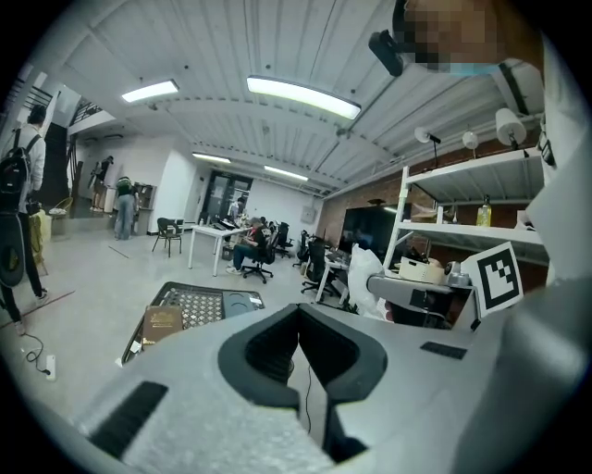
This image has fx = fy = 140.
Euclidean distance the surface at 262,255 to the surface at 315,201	319cm
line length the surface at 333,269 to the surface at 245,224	297cm
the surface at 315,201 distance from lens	496cm
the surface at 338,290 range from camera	290cm
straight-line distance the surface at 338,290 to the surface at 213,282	247cm
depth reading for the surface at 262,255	255cm
